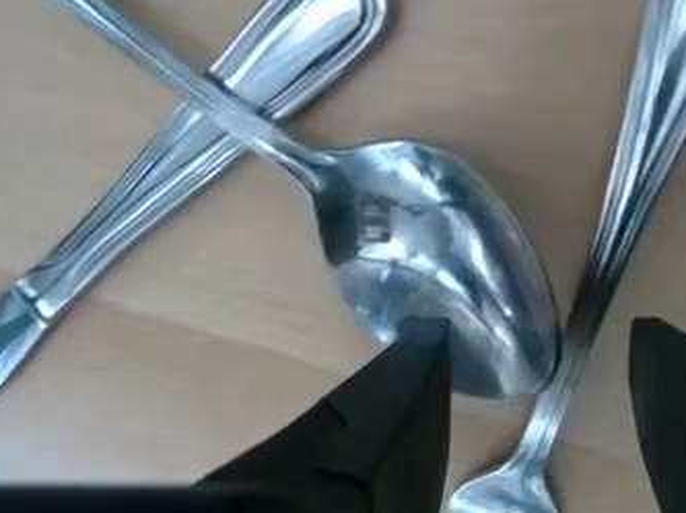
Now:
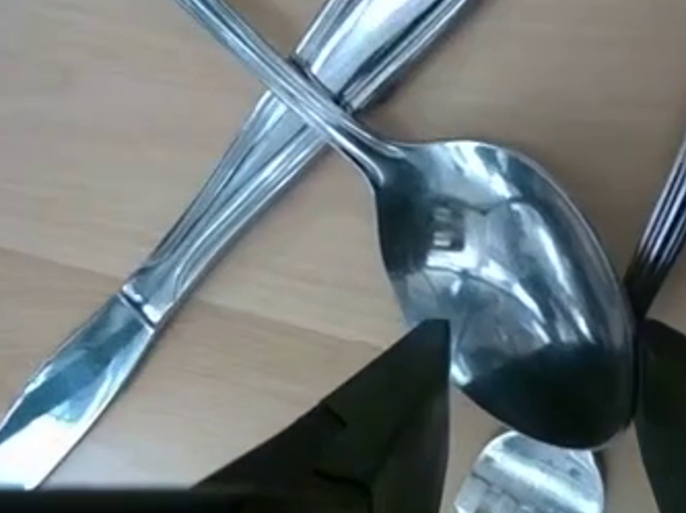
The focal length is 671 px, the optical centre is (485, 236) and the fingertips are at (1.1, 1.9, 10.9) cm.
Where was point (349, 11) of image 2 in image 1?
[260, 43]
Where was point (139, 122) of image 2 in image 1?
[48, 124]
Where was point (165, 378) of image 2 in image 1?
[53, 371]
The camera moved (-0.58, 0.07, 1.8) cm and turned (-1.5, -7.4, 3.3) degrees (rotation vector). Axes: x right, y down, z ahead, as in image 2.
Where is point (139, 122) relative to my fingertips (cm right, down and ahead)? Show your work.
In image 1: (48, 124)
Lens distortion: small, but there's too little parallax to triangulate reliably
Depth ≈ 14.1 cm
Right of the camera = (x - centre x) × depth / focal length = (139 - 485) × 14.1 / 671 = -7.3 cm
Down from the camera = (y - centre y) × depth / focal length = (122 - 236) × 14.1 / 671 = -2.4 cm
Offset = (right, down, depth) - fingertips = (-7.3, -2.4, 14.1) - (1.1, 1.9, 10.9) = (-8.4, -4.3, 3.2) cm
Would the fingertips close on that exact spot? no
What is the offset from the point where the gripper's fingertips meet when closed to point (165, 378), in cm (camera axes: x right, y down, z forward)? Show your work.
In image 1: (53, 371)
Lens distortion: small, but there's too little parallax to triangulate reliably
Depth ≈ 15.6 cm
Right of the camera = (x - centre x) × depth / focal length = (165 - 485) × 15.6 / 671 = -7.4 cm
Down from the camera = (y - centre y) × depth / focal length = (378 - 236) × 15.6 / 671 = 3.3 cm
Offset = (right, down, depth) - fingertips = (-7.4, 3.3, 15.6) - (1.1, 1.9, 10.9) = (-8.5, 1.4, 4.7) cm
Would the fingertips close on that exact spot? no
